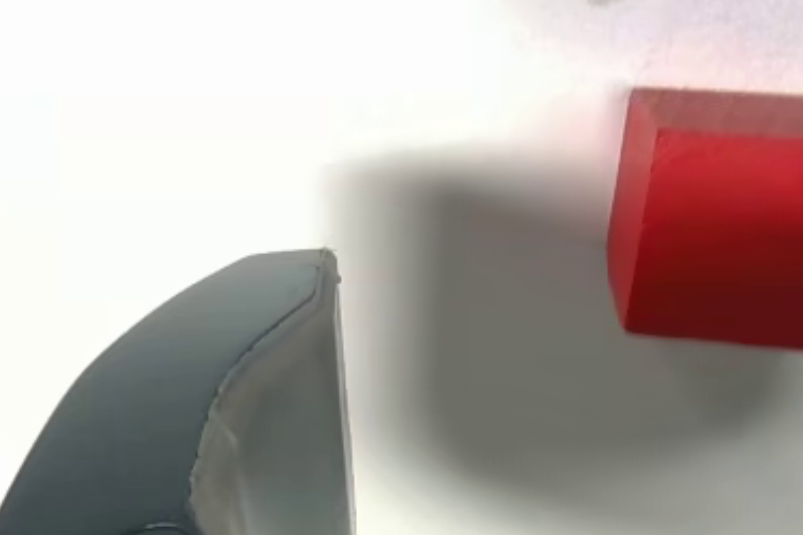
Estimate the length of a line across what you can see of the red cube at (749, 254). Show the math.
Physical span: about 5.1 cm
Opposite edges: (740, 345), (765, 95)
Span in pixels = sqrt((765 - 740)^2 + (345 - 95)^2) = 251 px
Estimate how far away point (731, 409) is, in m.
0.208
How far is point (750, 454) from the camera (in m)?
0.213
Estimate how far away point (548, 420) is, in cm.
22.0
